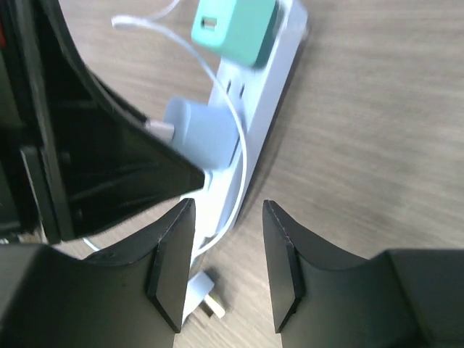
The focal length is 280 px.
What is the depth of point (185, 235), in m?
0.121
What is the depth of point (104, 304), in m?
0.054
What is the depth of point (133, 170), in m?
0.141
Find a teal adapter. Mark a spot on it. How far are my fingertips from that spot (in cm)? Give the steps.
Where the fingertips would meet: pixel (227, 208), depth ≈ 14.9 cm
Teal adapter: pixel (234, 28), depth ≈ 14.4 cm
Forward = object depth - fingertip depth = 14.4 - 14.9 = -0.5 cm
Right of the fingertips ≈ 0.4 cm
Down from the fingertips ≈ -9.2 cm
Distance = √(forward² + right² + down²) = √((-0.5)² + 0.4² + (-9.2)²) = 9.2 cm
